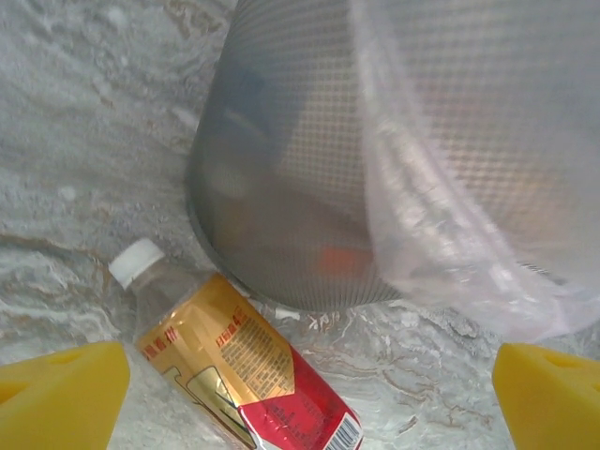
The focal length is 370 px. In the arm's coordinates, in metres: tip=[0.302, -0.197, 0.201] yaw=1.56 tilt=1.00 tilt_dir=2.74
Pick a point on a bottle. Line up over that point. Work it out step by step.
Bottle: at (201, 333)
Where the gripper would land: (186, 382)
Error right in the image ≈ 0.002 m
Error up in the image ≈ 0.025 m
Image right, in the arm's axes = (cos(yaw), sin(yaw)) = (cos(1.56), sin(1.56)) = (0.011, 1.000)
Image up, in the arm's axes = (-sin(yaw), cos(yaw)) = (-1.000, 0.011)
Move = error right × image right + error up × image up = 0.002 × (0.011, 1.000) + 0.025 × (-1.000, 0.011) = (-0.025, 0.002) m
Goal = tip + move = (0.302, -0.197) + (-0.025, 0.002) = (0.277, -0.195) m
Length of the move = √((-0.025)² + 0.002²) = 0.025 m
Lined up before moving (within 0.02 m)? 0.025 ≥ 0.02, so no
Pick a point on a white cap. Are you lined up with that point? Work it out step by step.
White cap: at (142, 253)
Where the gripper would land: (186, 382)
Error right in the image ≈ -0.034 m
Error up in the image ≈ 0.069 m
Image right, in the arm's axes = (cos(yaw), sin(yaw)) = (cos(1.56), sin(1.56)) = (0.011, 1.000)
Image up, in the arm's axes = (-sin(yaw), cos(yaw)) = (-1.000, 0.011)
Move = error right × image right + error up × image up = -0.034 × (0.011, 1.000) + 0.069 × (-1.000, 0.011) = (-0.069, -0.033) m
Goal = tip + move = (0.302, -0.197) + (-0.069, -0.033) = (0.233, -0.230) m
Length of the move = √((-0.069)² + (-0.033)²) = 0.076 m
Lined up (within 0.02 m)? 0.076 ≥ 0.02, so no
